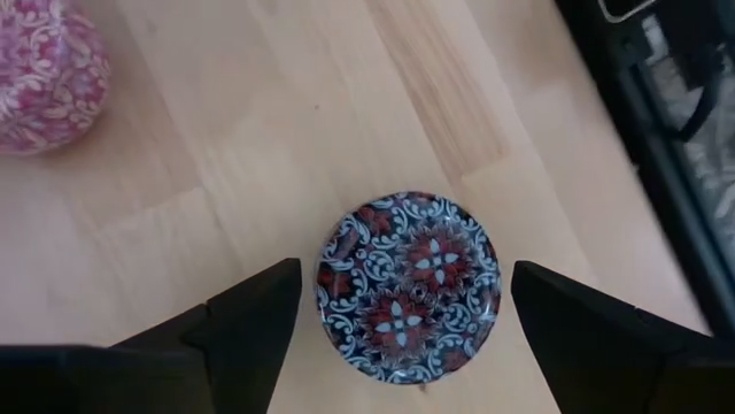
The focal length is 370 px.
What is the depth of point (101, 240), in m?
0.140
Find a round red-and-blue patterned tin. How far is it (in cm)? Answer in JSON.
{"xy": [409, 285], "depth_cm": 11.6}
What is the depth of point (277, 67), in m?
0.157
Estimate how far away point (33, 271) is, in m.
0.135
